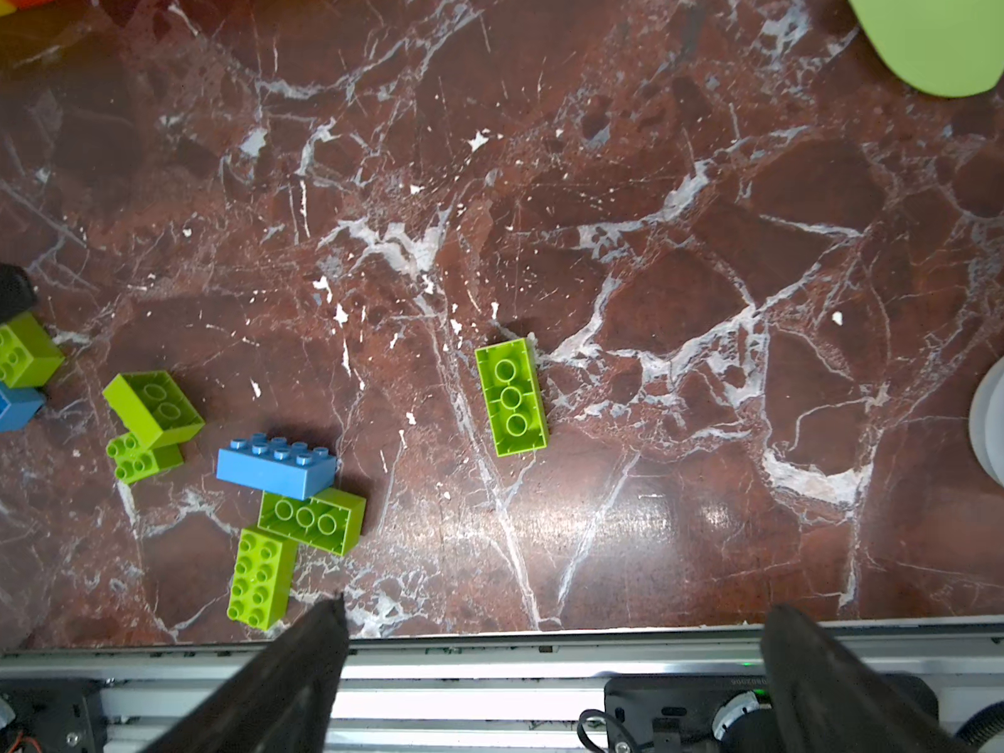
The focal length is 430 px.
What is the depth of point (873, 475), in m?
0.26
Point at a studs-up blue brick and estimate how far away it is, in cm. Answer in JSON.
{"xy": [265, 464], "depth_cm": 27.4}
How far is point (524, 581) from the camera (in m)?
0.29
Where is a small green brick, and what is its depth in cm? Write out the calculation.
Position in the image: (265, 563)
Opposite edges: (253, 626), (270, 533)
Apparent size = √((270 - 253)² + (626 - 533)²) = 95 px
Real size ≈ 6.6 cm
Depth = focal length · real size / apparent size = 430 · 6.6 / 95 = 29.9 cm
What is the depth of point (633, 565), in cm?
28.1
